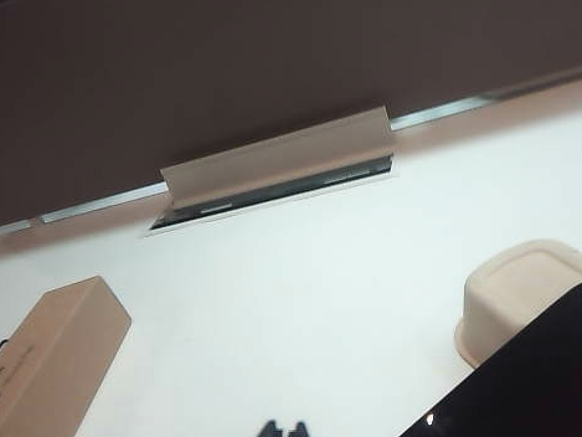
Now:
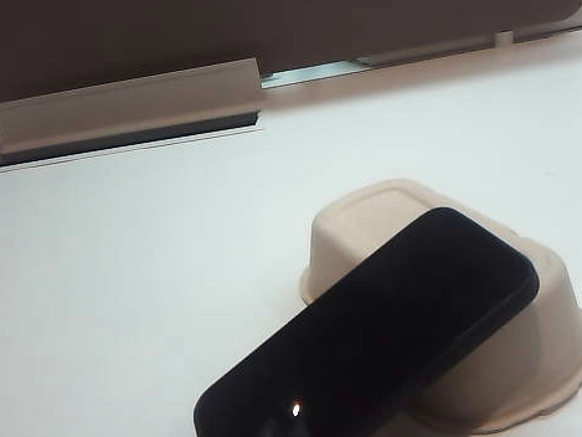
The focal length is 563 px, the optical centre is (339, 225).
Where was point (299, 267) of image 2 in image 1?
[452, 317]
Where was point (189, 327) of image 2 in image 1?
[360, 379]
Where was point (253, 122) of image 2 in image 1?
[388, 168]
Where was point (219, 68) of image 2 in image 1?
[352, 119]
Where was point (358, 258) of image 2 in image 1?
[514, 326]
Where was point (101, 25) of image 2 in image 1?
[249, 92]
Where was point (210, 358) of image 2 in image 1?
[383, 409]
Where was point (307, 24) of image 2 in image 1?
[431, 69]
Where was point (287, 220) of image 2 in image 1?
[433, 271]
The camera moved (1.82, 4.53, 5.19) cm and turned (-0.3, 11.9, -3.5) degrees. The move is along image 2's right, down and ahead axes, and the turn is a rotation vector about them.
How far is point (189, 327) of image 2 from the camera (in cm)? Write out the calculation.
Match in image 1: (360, 379)
Lens distortion: small
With the camera's turn undone = (360, 379) rotated by (0.3, -11.9, 3.5) degrees = (233, 376)
Shift in y = 376 - 327 = 49 px
Pixels from centre = 376 - 225 = 151 px
Depth = (focal length * move down - pixels from centre * move ahead) / shift = (563 * 4.53 - 151 * 5.19) / 49 = (2550.39 - 783.69) / 49 = 1766.7 / 49 = 36.1 cm
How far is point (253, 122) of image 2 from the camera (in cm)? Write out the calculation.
Match in image 1: (388, 168)
Lens distortion: small
With the camera's turn undone = (388, 168) rotated by (0.3, -11.9, 3.5) degrees = (274, 164)
Shift in y = 164 - 122 = 42 px
Pixels from centre = 164 - 225 = -61 px
Depth = (focal length * move down - pixels from centre * move ahead) / shift = (563 * 4.53 - (-61) * 5.19) / 42 = (2550.39 - (-316.59)) / 42 = 2866.98 / 42 = 68.3 cm
